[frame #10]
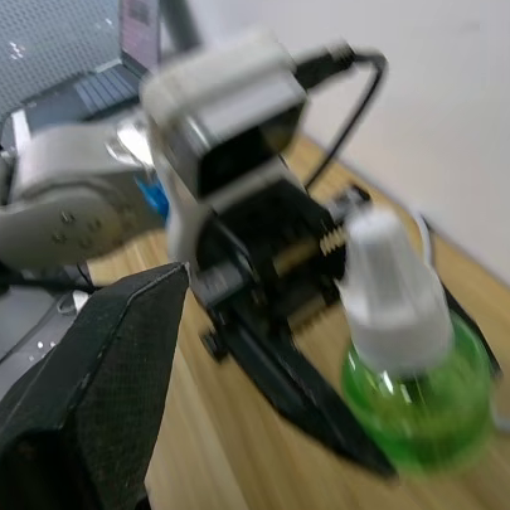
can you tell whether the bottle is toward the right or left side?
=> right
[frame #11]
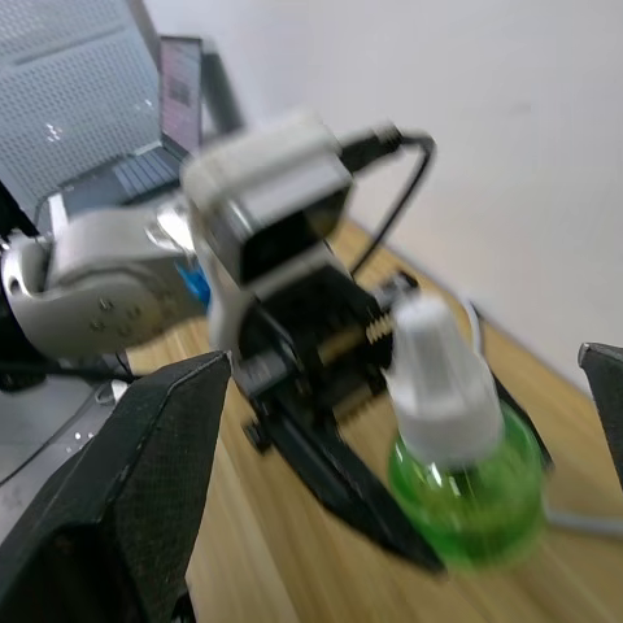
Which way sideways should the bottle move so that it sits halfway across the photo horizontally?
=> left
